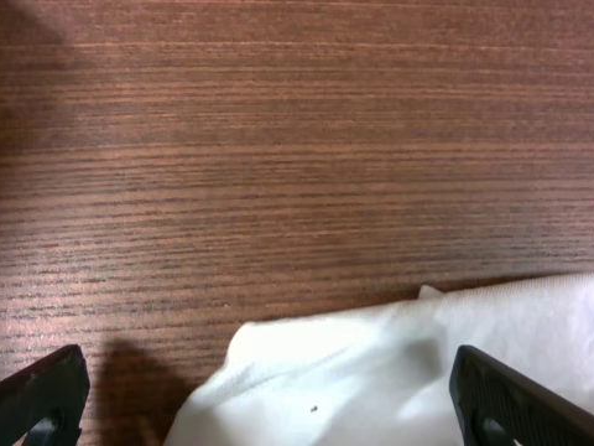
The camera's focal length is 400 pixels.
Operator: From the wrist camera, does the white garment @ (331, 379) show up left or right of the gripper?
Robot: right
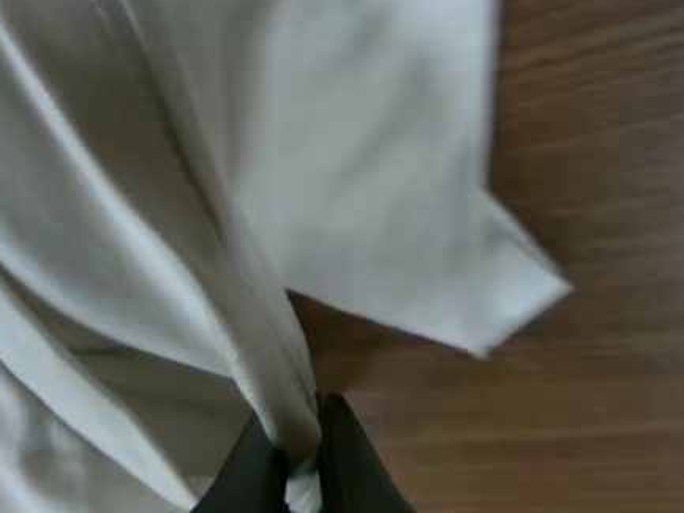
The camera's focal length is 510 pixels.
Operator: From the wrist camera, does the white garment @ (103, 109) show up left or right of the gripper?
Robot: left
